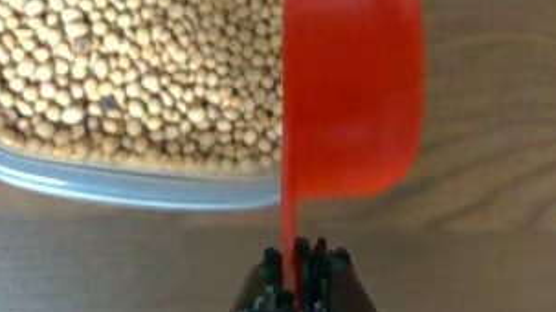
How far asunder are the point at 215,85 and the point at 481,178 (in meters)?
0.19

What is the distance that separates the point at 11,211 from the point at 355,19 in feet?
0.73

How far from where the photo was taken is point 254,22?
10.28 inches

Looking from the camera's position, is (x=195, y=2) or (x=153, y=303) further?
(x=153, y=303)

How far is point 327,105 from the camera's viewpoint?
104 mm

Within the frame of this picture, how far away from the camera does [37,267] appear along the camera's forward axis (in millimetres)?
280

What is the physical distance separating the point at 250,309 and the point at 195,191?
15.4cm

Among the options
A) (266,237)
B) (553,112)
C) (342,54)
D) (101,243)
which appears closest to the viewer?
(342,54)

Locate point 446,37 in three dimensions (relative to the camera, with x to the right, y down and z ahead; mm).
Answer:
(102, -72, 354)

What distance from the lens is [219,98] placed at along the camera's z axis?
256mm

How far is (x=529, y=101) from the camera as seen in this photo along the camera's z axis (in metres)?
0.38

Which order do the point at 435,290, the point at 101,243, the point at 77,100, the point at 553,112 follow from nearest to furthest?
1. the point at 77,100
2. the point at 101,243
3. the point at 435,290
4. the point at 553,112

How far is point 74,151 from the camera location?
23.1 centimetres

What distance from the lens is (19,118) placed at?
0.729 feet

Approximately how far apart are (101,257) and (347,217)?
13.0 centimetres

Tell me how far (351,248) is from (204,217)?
0.09 meters

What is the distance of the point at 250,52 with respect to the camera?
0.855 ft

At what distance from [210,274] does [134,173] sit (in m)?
0.09

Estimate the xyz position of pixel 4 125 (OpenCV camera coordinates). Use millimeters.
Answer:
(-100, -11, 218)

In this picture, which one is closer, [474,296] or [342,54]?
[342,54]

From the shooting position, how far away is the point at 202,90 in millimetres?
254

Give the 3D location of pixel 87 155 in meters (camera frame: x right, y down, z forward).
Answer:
(-0.074, -0.001, 0.233)
